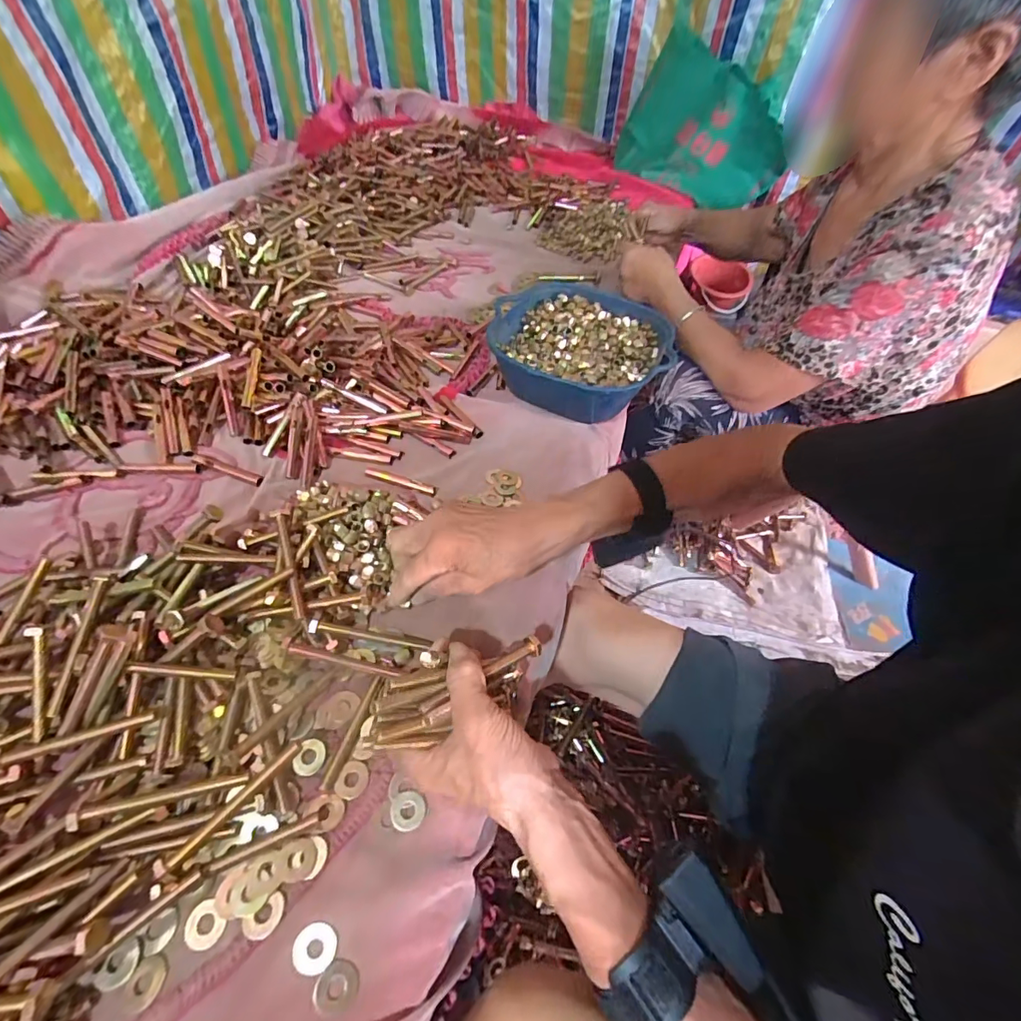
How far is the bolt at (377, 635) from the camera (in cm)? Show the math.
Edge pixels: (317, 627), (431, 646)
Actual span ≈ 10.1 cm
Span in the image = √((431 − 317)² + (646 − 627)²) = 116 px
Focal length ≈ 480 px
Distance = focal length × actual span / span in the image = 480 × 10.1 / 116 = 41.8 cm
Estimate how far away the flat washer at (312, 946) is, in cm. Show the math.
Edge pixels: (315, 922), (314, 977)
Actual span ≈ 3.5 cm
Span in the image = √((315 − 314)² + (977 − 922)²) = 55 px
Distance = focal length × actual span / span in the image = 480 × 3.5 / 55 = 30.5 cm
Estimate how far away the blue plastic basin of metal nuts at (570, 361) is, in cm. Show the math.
Edge pixels: (487, 344), (676, 344)
Actual span ≈ 26.0 cm
Span in the image = 676 − 487 = 189 px
Distance = focal length × actual span / span in the image = 480 × 26.0 / 189 = 66.0 cm
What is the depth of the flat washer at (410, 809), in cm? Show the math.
Edge pixels: (406, 790), (406, 833)
Actual span ≈ 3.2 cm
Span in the image = 833 − 790 = 43 px
Distance = focal length × actual span / span in the image = 480 × 3.2 / 43 = 35.7 cm
